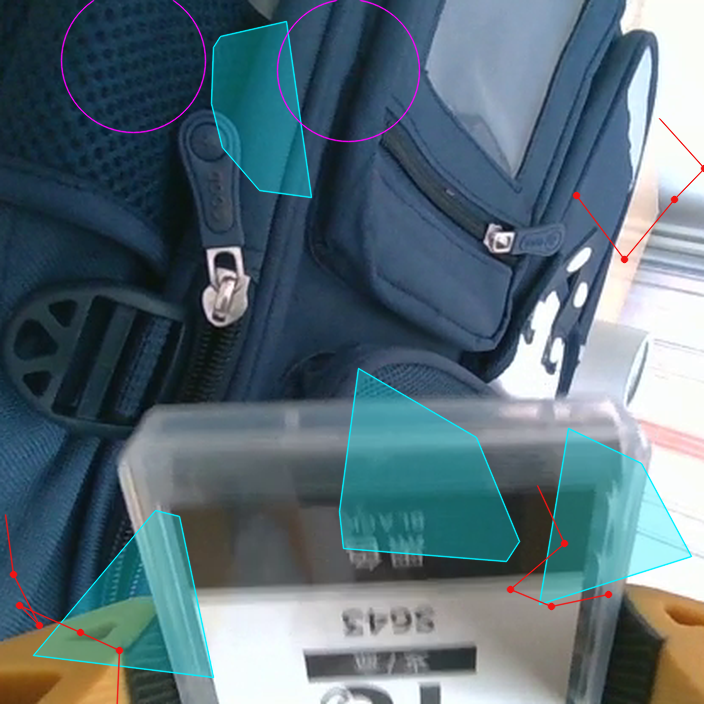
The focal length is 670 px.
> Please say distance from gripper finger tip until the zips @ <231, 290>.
Estimated at 0.082 metres.
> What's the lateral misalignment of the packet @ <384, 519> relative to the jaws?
Should be 0.001 metres to the left.
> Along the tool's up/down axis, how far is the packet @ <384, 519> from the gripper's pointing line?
0.027 metres up in the wrist view.
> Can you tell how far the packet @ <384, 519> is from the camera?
Approximately 0.072 metres.
